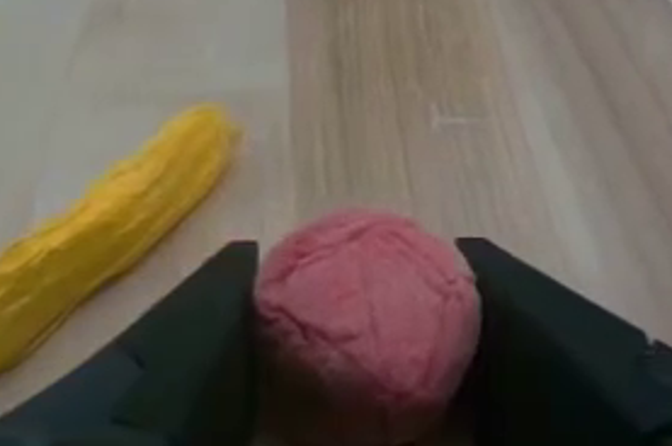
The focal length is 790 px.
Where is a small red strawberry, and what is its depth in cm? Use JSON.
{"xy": [367, 328], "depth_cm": 8.6}
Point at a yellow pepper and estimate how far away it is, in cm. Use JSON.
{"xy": [49, 272], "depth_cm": 10.4}
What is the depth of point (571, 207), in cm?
11.6
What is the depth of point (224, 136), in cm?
12.6
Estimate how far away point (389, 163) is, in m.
0.125
